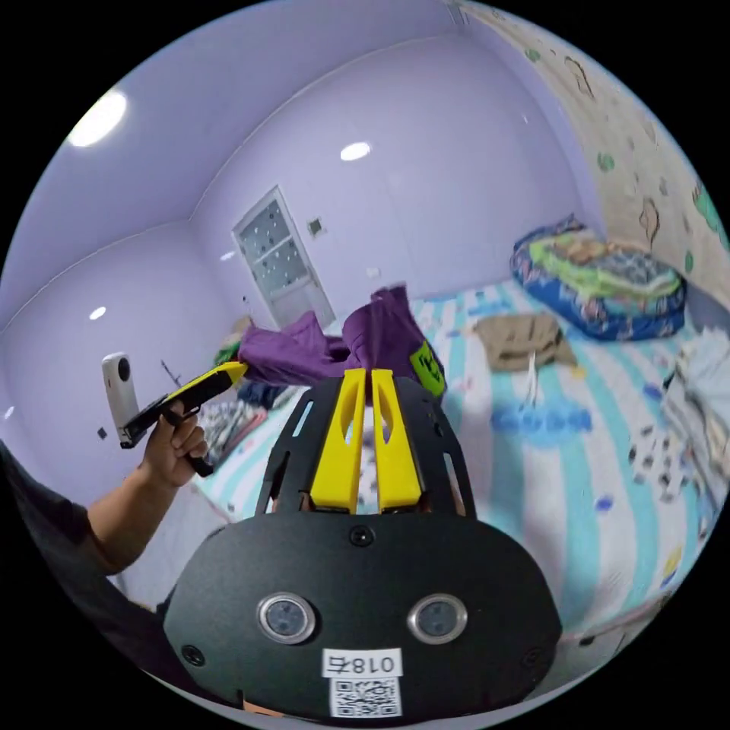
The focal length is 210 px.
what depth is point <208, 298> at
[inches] approximately 99.0 in
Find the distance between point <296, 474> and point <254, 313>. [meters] approximately 3.051 m
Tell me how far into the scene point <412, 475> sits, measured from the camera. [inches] approximately 2.6 in
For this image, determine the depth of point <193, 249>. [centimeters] approximately 222.7 cm
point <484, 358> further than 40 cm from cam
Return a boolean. true
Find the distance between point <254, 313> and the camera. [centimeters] approximately 258.4 cm
